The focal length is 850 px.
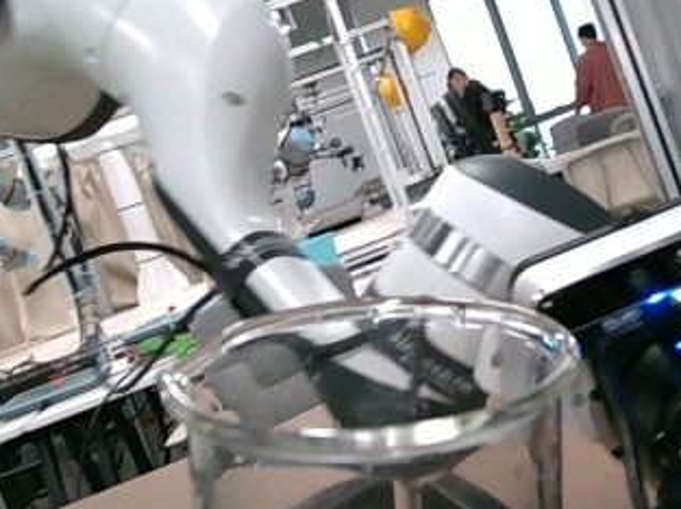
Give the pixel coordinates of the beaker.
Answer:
[379, 483]

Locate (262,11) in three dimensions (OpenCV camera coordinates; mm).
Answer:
(-46, -145, 503)

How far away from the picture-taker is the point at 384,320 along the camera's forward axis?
0.416 feet

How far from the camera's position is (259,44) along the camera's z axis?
0.492 m

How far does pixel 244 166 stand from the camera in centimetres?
47.6

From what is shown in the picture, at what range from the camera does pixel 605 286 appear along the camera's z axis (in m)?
0.278

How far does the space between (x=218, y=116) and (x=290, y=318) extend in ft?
1.186

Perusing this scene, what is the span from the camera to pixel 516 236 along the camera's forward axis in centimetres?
35.9

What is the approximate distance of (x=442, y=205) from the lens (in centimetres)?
38.0

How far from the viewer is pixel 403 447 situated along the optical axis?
0.092 meters

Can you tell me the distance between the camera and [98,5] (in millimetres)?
511

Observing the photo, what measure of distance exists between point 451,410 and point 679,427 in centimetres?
17.3

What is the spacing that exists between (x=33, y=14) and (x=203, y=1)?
0.388ft

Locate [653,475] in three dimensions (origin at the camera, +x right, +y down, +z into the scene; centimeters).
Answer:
(10.5, 7.4, 27.8)
